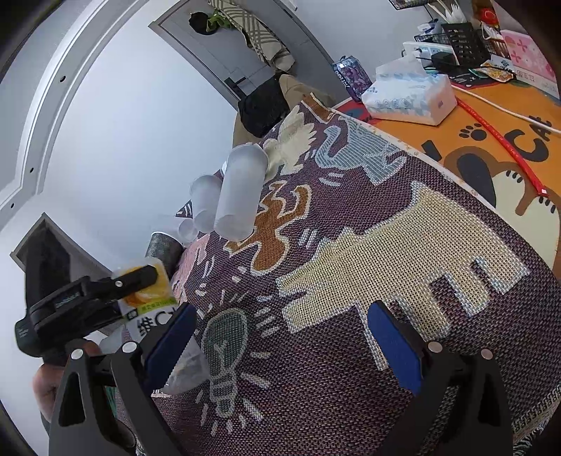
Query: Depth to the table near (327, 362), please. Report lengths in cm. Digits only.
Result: 13.6
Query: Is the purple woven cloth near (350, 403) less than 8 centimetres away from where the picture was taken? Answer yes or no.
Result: no
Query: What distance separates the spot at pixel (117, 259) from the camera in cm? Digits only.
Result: 219.8
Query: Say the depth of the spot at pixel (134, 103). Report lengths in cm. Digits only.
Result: 124.8
